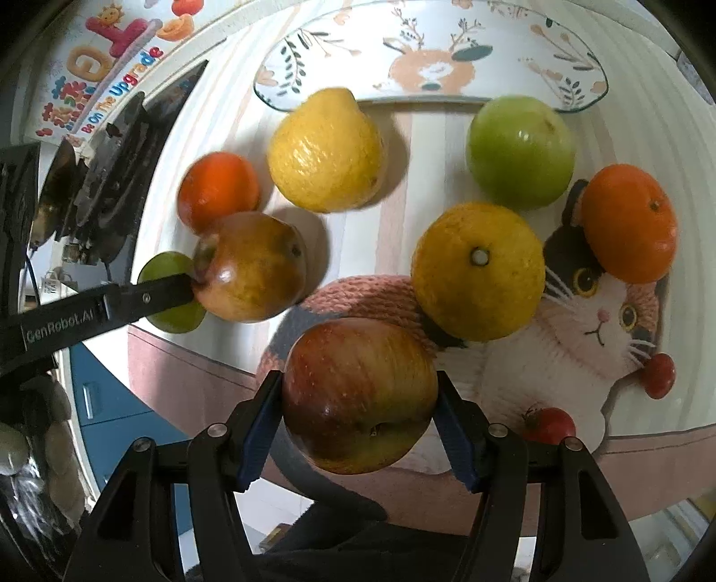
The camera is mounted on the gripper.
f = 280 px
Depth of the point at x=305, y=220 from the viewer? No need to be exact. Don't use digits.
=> sixteen centimetres
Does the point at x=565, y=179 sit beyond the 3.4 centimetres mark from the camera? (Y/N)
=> Y
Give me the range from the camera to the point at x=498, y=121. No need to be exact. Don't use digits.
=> eight centimetres
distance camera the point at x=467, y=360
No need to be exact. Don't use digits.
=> thirteen centimetres
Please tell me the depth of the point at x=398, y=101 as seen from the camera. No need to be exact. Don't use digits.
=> fourteen centimetres
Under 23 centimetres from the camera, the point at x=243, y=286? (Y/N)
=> Y
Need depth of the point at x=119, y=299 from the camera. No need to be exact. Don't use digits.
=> nine centimetres
